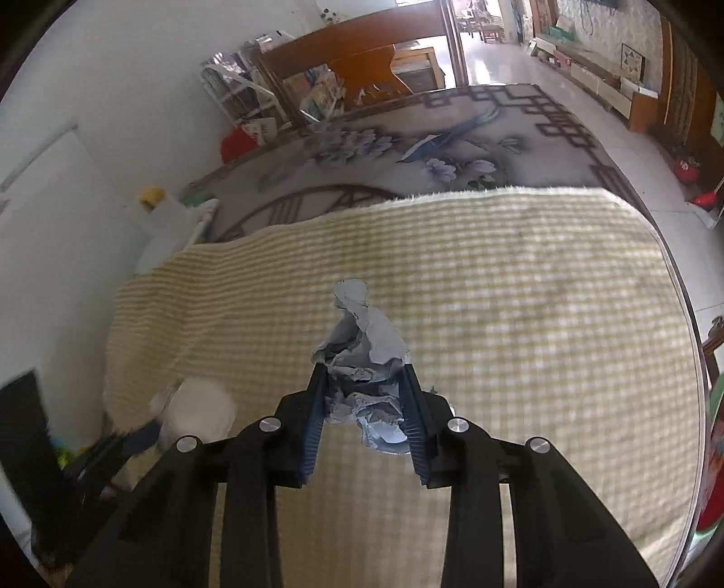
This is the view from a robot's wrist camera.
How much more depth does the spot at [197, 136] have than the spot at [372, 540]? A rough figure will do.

509 mm

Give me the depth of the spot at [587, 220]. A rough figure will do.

193 mm

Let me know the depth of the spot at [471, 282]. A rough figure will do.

213 mm

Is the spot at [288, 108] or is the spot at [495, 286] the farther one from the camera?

the spot at [288, 108]

